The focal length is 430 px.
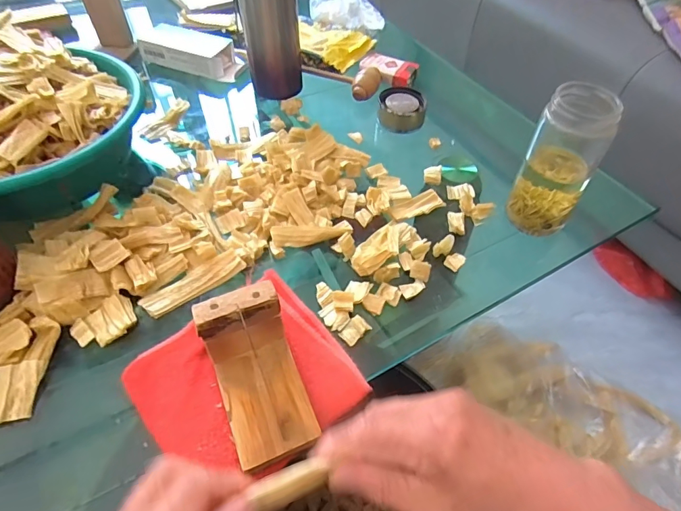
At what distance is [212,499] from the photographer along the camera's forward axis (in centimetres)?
22.9

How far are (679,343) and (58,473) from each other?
3.593ft

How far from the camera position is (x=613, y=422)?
29.49 inches

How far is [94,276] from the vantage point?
416 mm

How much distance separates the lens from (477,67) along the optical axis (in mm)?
1023

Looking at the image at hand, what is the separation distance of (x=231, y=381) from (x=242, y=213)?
0.196 metres

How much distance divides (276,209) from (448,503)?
0.339 metres

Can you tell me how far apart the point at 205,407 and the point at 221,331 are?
0.072 meters

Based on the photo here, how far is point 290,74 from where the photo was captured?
0.638m

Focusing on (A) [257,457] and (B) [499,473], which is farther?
(A) [257,457]

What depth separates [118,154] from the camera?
49.3cm

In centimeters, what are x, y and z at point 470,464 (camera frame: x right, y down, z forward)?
(6.8, 10.8, 21.9)

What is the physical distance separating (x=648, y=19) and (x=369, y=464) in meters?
0.976

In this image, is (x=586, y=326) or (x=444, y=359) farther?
(x=586, y=326)

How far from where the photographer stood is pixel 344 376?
0.365 m

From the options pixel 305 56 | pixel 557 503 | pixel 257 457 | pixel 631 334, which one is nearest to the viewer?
pixel 557 503

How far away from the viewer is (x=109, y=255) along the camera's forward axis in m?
0.423

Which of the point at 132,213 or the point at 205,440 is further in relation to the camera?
the point at 132,213

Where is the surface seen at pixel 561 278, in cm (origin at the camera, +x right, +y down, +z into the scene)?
(50.3, 5.3, 93.9)

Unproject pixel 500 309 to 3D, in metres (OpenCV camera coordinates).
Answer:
(0.354, 0.119, 0.921)

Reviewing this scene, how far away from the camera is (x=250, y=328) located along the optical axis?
342mm

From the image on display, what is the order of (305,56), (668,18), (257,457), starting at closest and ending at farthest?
(257,457)
(305,56)
(668,18)

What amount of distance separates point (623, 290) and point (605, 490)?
0.890 meters
